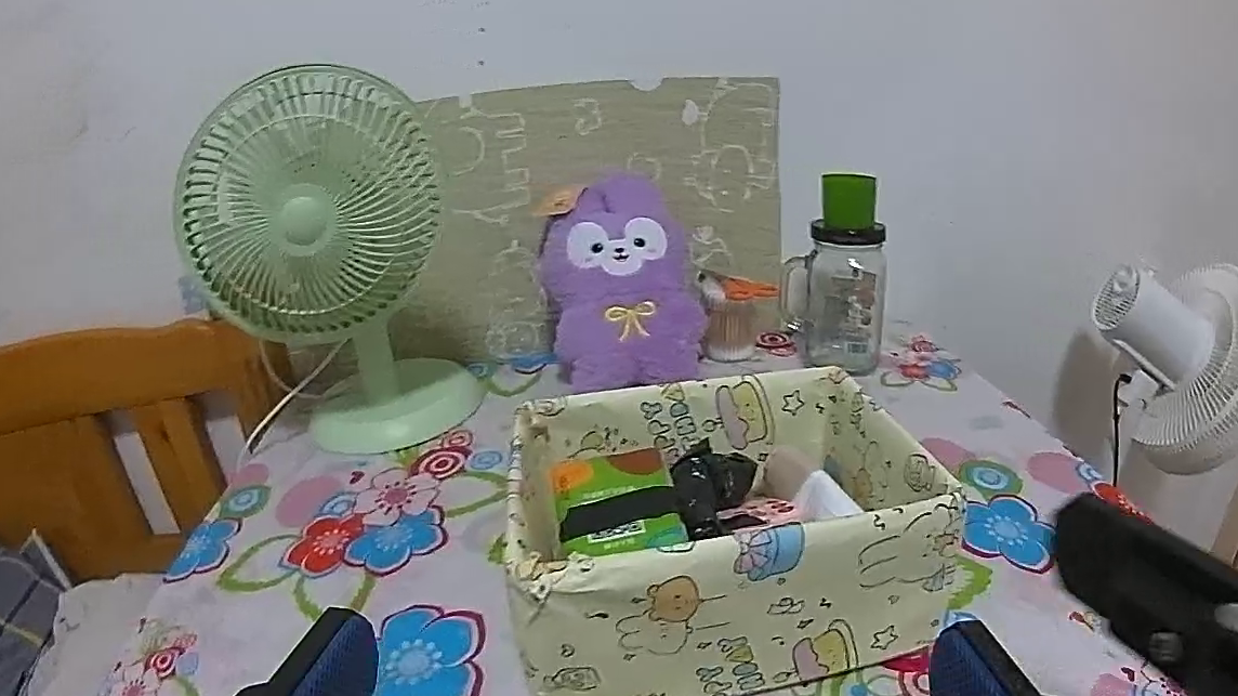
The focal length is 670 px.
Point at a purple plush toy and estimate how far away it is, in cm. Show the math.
Position in the image: (616, 261)
Endpoints: (550, 298), (690, 267)
Apparent span = √((690 - 550)² + (298 - 267)²) = 143 px
Actual span ≈ 13.3 cm
Distance from the camera = focal length · actual span / apparent span = 670 · 13.3 / 143 = 62.3 cm
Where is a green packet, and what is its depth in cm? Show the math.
Position in the image: (609, 500)
Endpoints: (554, 512), (676, 494)
Apparent span = √((676 - 554)² + (512 - 494)²) = 123 px
Actual span ≈ 5.5 cm
Distance from the camera = focal length · actual span / apparent span = 670 · 5.5 / 123 = 30.0 cm
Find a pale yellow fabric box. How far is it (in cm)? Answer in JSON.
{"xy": [760, 607], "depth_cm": 26.5}
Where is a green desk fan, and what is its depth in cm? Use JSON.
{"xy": [308, 207], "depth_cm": 40.2}
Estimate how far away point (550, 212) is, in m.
0.620
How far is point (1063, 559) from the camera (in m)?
0.100
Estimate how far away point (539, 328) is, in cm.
71.6
